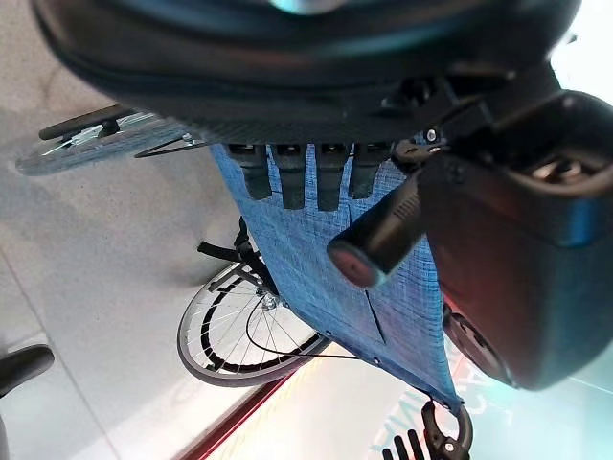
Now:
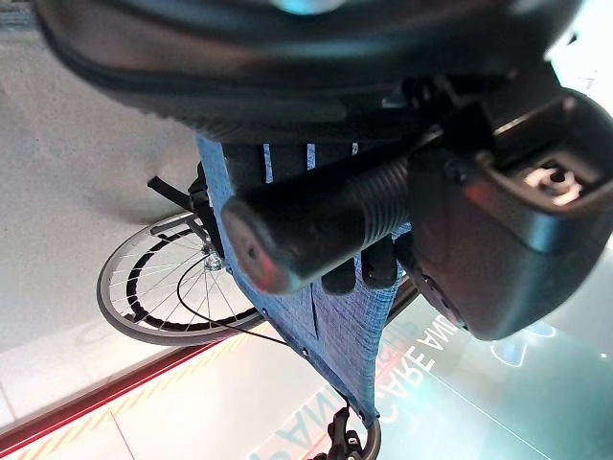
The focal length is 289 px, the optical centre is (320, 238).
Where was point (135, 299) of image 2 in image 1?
[211, 350]
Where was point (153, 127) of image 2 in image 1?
[191, 199]
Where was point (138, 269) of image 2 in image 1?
[207, 323]
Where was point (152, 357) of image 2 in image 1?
[238, 402]
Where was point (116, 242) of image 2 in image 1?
[185, 305]
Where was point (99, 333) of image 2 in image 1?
[188, 391]
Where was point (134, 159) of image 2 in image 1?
[183, 230]
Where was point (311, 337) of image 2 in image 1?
[379, 344]
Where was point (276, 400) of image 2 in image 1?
[361, 417]
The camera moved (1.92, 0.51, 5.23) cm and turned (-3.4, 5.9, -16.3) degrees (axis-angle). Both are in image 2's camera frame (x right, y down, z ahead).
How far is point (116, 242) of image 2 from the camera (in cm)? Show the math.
Same point in image 1: (185, 305)
Lens distortion: small
Corrected for the turn = (185, 305) rotated by (3.4, -5.9, 16.3) degrees = (136, 244)
Parallax in x = 136 - 116 = 20 px
Pixels from centre = 136 - 320 = -184 px
Depth = (focal length · move right - pixels from centre · move ahead) / parallax = (289 · 1.92 - (-184) · 5.23) / 20 = (554.88 - (-962.32)) / 20 = 1517.2 / 20 = 75.9 cm
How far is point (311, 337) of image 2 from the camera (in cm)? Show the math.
Same point in image 1: (379, 344)
Lens distortion: small
Corrected for the turn = (379, 344) rotated by (3.4, -5.9, 16.3) degrees = (319, 332)
Parallax in x = 319 - 311 = 8 px, too small to triangulate
Depth by eye ≈ 46.0 cm
